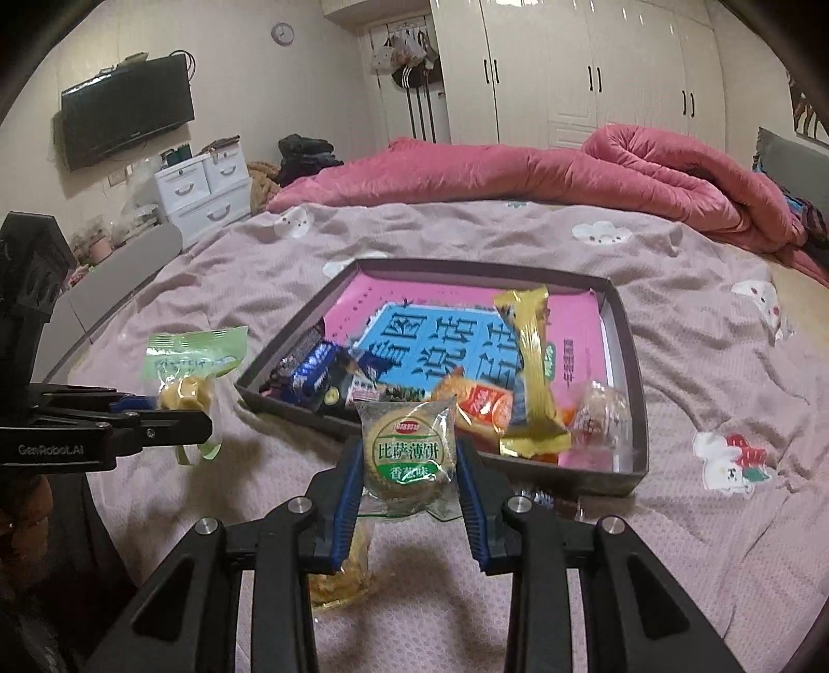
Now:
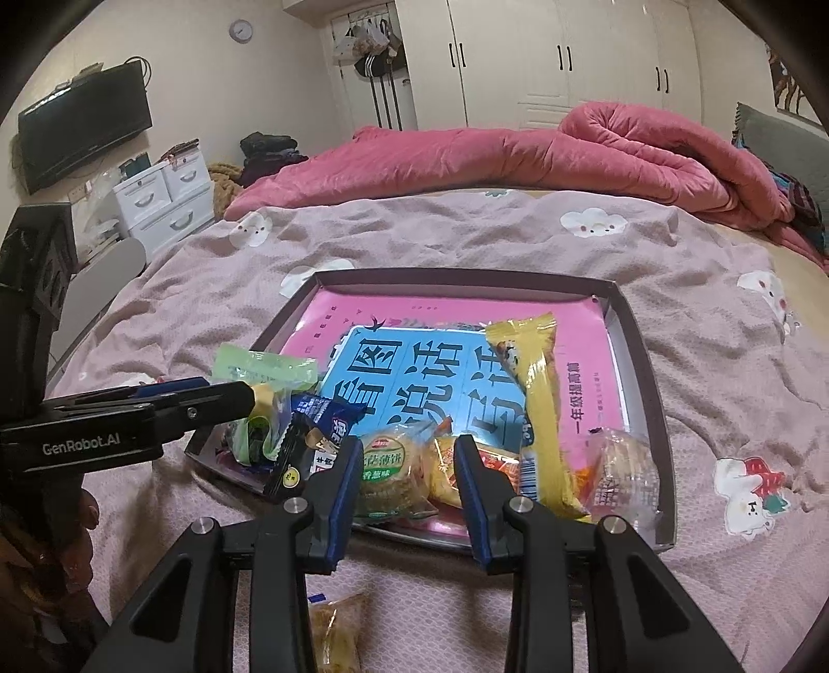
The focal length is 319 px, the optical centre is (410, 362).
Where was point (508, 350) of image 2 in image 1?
[509, 309]
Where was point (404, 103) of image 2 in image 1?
[438, 114]
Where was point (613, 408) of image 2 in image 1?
[600, 375]
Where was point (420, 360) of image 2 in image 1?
[441, 330]
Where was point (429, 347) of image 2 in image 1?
[449, 321]
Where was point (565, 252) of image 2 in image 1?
[570, 255]
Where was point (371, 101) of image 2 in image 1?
[406, 111]
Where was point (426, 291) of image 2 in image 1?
[450, 279]
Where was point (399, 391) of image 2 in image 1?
[422, 351]
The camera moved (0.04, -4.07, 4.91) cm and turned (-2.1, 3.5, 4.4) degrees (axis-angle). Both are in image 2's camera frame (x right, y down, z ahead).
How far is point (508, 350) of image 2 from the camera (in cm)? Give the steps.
Match in image 1: (509, 309)
Lens distortion: small
Without the rotation = (509, 309) rotated by (2.1, -3.5, -4.4) degrees = (484, 291)
Parallax in y = 291 - 350 = -59 px
Pixels from centre = 291 - 362 = -71 px
Depth = (focal length × move down - pixels from centre × move ahead) / parallax = (319 × (-4.07) - (-71) × 4.91) / (-59) = (-1298.33 - (-348.61)) / (-59) = -949.72 / (-59) = 16.1 cm
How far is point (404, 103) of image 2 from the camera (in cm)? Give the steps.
Match in image 1: (438, 114)
Lens distortion: too large to triangulate
Estimated depth ≈ 232.0 cm
